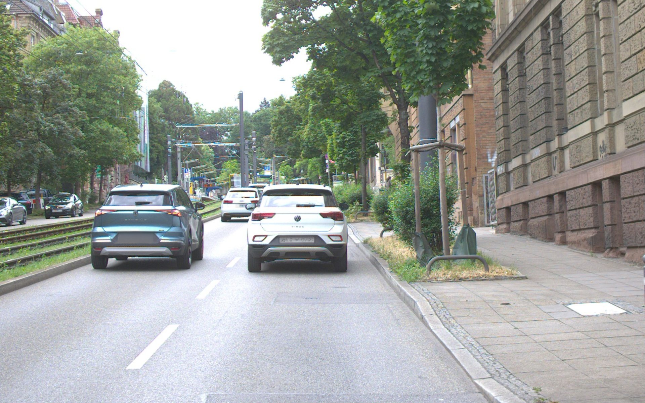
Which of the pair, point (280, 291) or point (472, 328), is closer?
point (472, 328)

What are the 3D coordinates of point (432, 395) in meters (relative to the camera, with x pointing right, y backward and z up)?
(0.84, -8.68, -1.48)

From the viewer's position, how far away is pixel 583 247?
21588mm

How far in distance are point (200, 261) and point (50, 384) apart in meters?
13.9

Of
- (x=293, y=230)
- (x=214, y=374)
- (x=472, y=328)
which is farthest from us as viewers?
(x=293, y=230)

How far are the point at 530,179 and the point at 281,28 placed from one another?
6.91 meters

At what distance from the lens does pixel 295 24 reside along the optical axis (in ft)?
91.0

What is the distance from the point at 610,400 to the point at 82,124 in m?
71.9

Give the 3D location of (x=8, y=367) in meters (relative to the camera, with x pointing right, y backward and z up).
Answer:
(-2.64, -9.72, -1.43)

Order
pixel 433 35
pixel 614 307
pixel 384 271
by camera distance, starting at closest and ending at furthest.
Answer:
pixel 614 307 < pixel 433 35 < pixel 384 271

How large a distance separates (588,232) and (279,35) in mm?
9109

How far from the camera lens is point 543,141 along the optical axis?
83.7ft

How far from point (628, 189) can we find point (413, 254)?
14.5ft

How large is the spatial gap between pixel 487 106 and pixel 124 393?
2762cm

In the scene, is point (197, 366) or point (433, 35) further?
point (433, 35)

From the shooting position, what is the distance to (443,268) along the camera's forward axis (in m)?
17.2

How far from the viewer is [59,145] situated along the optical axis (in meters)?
71.1

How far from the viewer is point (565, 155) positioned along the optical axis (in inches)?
932

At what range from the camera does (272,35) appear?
27.5 metres

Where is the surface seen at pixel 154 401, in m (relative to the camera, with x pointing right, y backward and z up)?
(-1.20, -8.28, -1.46)

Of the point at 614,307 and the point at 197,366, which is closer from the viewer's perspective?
the point at 197,366

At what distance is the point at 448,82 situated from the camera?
1753 centimetres

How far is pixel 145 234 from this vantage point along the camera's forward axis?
19.9 metres
